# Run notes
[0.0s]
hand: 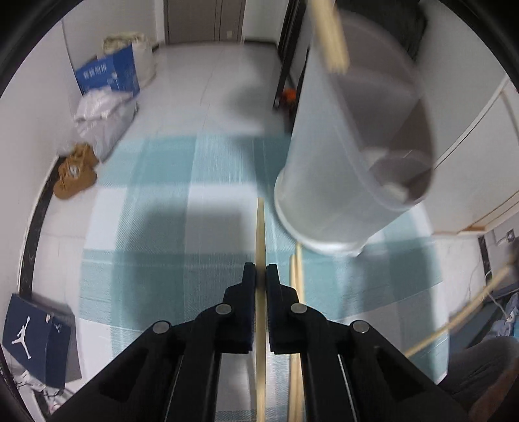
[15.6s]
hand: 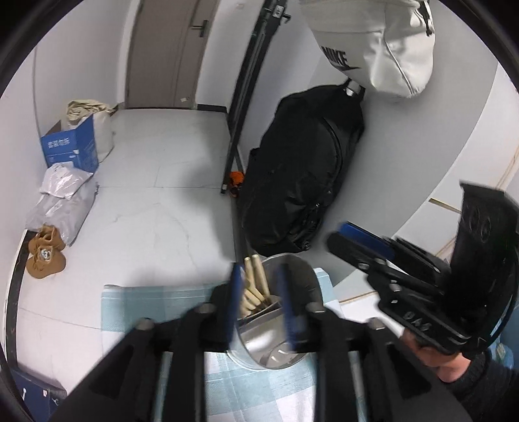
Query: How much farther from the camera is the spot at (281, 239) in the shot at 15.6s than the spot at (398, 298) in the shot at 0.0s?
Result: 31.9 cm
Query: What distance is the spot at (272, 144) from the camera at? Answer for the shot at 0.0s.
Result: around 23.2 cm
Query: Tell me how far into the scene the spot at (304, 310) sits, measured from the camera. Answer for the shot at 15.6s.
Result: around 7.5 cm
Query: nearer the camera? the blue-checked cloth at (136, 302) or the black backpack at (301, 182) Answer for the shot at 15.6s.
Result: the blue-checked cloth
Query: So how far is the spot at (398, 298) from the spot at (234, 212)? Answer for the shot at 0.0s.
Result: around 19.9 cm
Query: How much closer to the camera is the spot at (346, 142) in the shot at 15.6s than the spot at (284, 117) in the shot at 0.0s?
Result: 58.4 cm
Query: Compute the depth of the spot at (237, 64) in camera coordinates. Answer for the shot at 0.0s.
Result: around 118.7 cm
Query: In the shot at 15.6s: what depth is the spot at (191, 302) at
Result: around 30.4 cm
